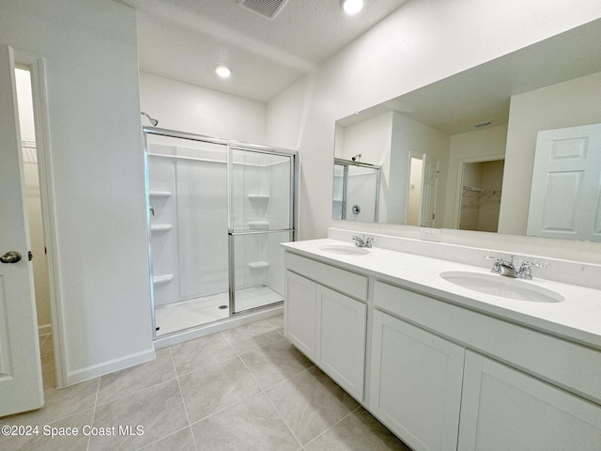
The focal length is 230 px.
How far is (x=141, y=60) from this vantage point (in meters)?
2.20

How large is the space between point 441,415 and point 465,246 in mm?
877

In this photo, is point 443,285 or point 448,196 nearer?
point 443,285

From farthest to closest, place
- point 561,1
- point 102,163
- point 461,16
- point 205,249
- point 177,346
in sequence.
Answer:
point 205,249
point 177,346
point 102,163
point 461,16
point 561,1

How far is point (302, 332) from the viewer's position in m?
1.71

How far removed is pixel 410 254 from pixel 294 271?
2.73ft

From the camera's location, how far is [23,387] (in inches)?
51.9

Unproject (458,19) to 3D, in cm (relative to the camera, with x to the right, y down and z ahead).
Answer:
(90, -117, 133)

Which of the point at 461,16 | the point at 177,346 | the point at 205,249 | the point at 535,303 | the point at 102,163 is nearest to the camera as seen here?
the point at 535,303

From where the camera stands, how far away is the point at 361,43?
1.86 metres

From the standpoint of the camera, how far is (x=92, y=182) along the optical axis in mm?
1529

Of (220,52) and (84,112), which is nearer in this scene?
(84,112)

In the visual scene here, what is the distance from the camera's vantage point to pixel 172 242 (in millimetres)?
2680

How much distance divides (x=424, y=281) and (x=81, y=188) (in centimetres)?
206

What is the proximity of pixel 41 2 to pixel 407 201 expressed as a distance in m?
2.54

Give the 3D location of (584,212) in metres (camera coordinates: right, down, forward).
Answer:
(1.26, -0.06, 1.03)

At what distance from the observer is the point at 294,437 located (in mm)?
1216

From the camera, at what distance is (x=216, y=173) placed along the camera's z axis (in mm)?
2859

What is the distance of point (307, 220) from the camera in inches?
100.0

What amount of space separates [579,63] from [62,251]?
2.90m

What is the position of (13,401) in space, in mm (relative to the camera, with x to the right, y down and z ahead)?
(-1606, 986, 1307)

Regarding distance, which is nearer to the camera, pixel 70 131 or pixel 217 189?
pixel 70 131

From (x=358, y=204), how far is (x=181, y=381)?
1.86m
